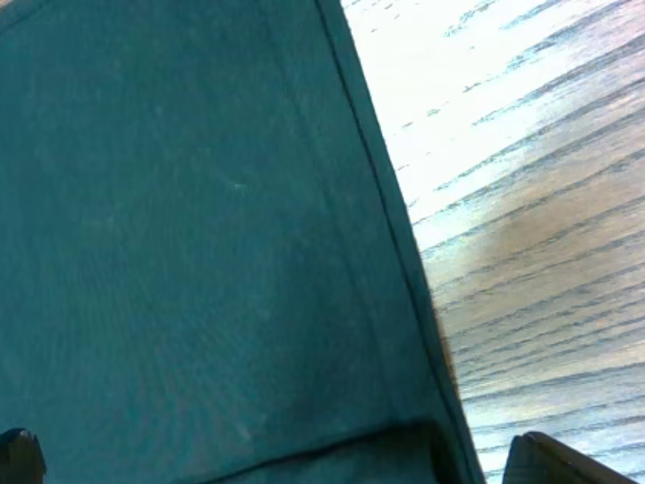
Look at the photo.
<question>How close are the fingertips to the dark fabric at (102, 254), distance-wise, in centimetres? Digits only.</question>
<answer>14.6</answer>
